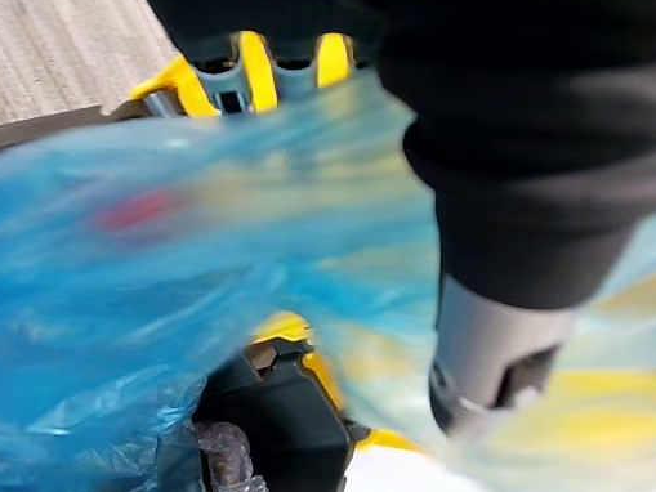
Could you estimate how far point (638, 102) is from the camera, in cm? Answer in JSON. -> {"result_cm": 4.6}
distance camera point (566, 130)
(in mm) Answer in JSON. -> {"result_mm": 50}
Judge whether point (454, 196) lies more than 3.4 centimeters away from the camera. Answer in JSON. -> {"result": true}
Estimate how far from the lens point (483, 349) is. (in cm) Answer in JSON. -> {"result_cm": 8.7}
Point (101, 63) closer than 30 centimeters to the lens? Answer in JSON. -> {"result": false}
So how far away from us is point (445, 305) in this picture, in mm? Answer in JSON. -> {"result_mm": 88}
